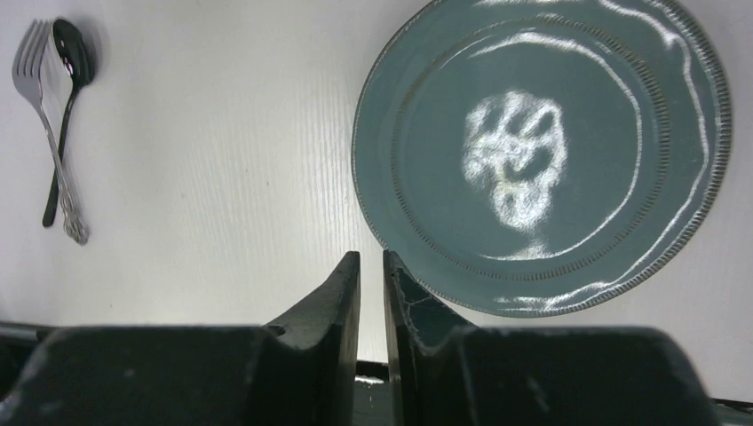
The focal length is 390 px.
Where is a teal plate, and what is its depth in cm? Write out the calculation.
Position in the image: (542, 133)
Opposite edges: (352, 158), (727, 158)
Span in pixels = 727 - 352 = 375 px
Physical span ≈ 23.6 cm
Distance = focal length × physical span / span in pixels = 390 × 23.6 / 375 = 24.5 cm
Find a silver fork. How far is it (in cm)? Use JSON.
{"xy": [27, 64], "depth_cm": 31.5}
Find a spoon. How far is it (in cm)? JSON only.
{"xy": [76, 58], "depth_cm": 30.2}
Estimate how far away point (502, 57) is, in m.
0.245
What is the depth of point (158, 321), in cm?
38.6
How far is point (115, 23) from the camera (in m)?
0.303
